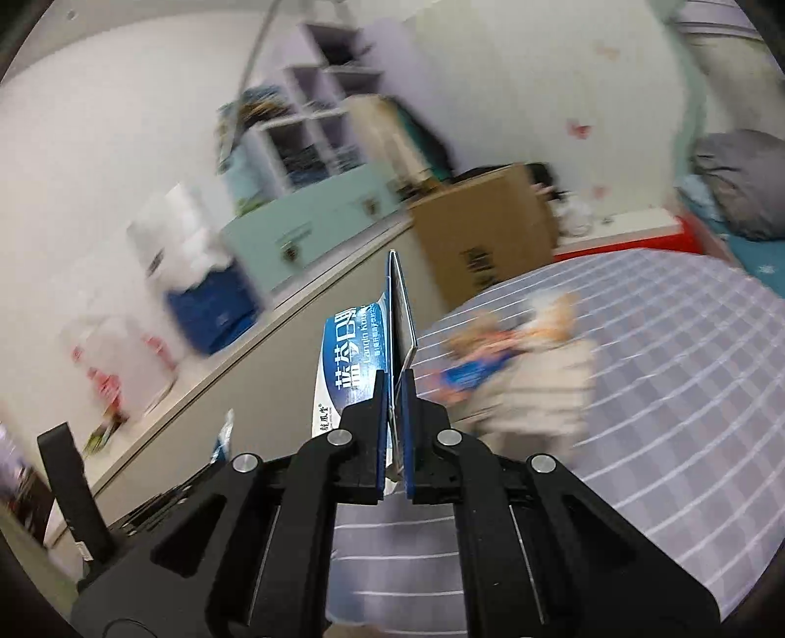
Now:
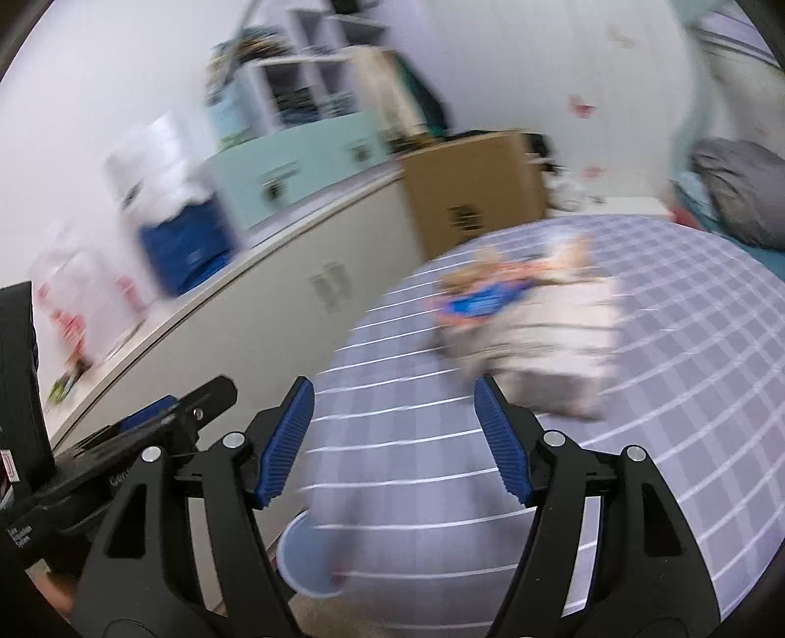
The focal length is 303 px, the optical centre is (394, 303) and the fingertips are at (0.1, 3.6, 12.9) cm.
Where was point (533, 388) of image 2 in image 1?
[512, 445]
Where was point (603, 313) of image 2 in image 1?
[575, 376]
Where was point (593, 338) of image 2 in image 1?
[565, 399]
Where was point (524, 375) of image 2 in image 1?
[504, 434]
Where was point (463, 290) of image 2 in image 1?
[461, 354]
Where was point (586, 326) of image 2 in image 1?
[558, 388]
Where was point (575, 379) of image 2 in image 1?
[549, 436]
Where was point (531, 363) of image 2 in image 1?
[510, 424]
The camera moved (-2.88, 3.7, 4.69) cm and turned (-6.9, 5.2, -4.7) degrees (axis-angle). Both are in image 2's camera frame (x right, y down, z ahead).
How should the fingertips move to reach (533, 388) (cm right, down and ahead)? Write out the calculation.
In image 1: (512, 445)
Lens distortion: large, but it has little effect on this depth
With the camera's turn undone = (512, 445) rotated by (6.9, -5.2, 4.7) degrees = (467, 407)
Parallax in x = 467 - 533 = -66 px
Pixels from centre = 467 - 394 = 73 px
Depth = (focal length * move right - pixels from centre * move ahead) / parallax = (303 * (-2.88) - 73 * 4.69) / (-66) = (-872.64 - 342.37) / (-66) = -1215.01 / (-66) = 18.4 cm
Right of the camera: about 9.4 cm
Down from the camera: about 5.8 cm
From the fingertips = (right, down, depth) - fingertips = (9.4, 5.8, 18.4) - (0.1, 3.6, 12.9) = (9.3, 2.2, 5.5) cm
Would closing now pinch that exact spot? no
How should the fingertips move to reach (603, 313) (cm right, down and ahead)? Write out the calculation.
In image 1: (575, 376)
Lens distortion: too large to triangulate
Depth by eye: about 18.7 cm
Right of the camera: about 15.7 cm
Down from the camera: about 0.8 cm
From the fingertips = (right, down, depth) - fingertips = (15.7, 0.8, 18.7) - (0.1, 3.6, 12.9) = (15.6, -2.8, 5.8) cm
Would closing now pinch that exact spot? no
